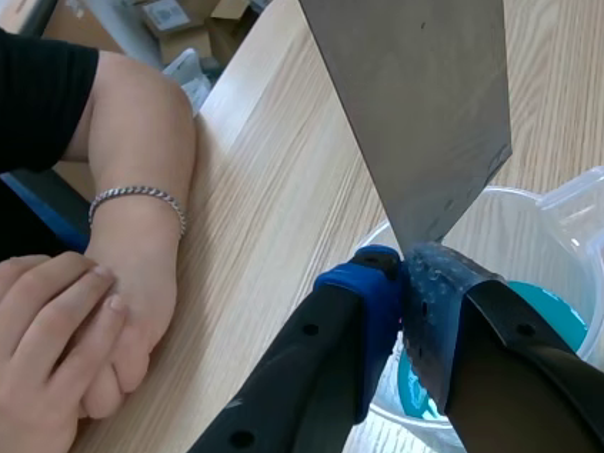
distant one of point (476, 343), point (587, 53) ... point (587, 53)
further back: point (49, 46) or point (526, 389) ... point (49, 46)
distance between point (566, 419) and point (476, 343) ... 23 mm
